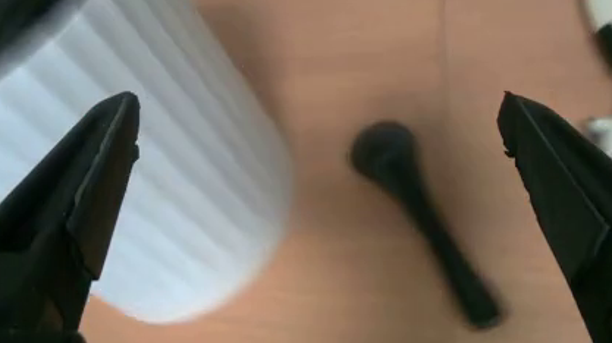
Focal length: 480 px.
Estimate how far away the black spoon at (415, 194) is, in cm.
28.9
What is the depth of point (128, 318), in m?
0.314
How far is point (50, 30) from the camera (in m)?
0.170
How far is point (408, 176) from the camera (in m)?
0.289
